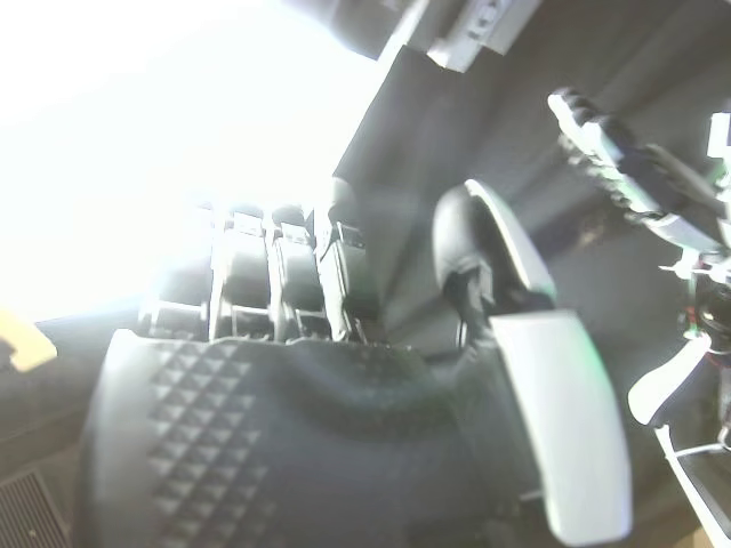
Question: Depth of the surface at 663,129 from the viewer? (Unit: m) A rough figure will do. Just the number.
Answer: 0.52

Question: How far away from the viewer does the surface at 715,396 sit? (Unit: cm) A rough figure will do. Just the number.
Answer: 44

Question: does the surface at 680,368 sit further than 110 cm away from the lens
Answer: No

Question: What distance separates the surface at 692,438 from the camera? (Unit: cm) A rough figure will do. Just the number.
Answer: 45

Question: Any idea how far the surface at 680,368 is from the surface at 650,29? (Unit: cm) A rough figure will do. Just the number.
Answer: 48

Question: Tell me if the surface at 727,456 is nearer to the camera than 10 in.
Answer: No

